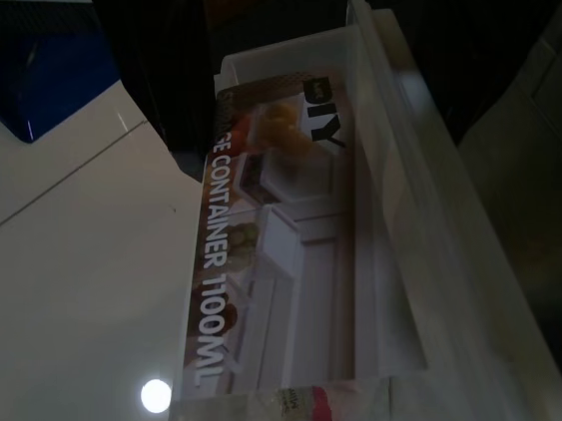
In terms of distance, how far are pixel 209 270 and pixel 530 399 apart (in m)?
0.059

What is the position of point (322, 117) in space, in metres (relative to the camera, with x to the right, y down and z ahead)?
(0.010, -0.022, 0.096)

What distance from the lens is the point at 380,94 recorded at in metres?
0.082

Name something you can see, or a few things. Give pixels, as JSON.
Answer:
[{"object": "clear plastic container", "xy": [301, 279]}]

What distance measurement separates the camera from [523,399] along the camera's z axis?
6.6 cm

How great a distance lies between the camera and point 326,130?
94 mm

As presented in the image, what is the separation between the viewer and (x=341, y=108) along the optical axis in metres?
0.098

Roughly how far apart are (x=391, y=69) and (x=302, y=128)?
0.023m

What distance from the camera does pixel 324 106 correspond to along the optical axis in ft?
0.323

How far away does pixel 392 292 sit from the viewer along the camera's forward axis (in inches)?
3.15

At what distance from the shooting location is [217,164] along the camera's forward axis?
8.9 cm

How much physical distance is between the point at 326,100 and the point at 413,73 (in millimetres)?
23

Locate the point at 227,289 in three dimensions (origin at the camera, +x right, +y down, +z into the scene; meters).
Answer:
(-0.010, 0.015, 0.076)

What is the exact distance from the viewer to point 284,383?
7.2 centimetres
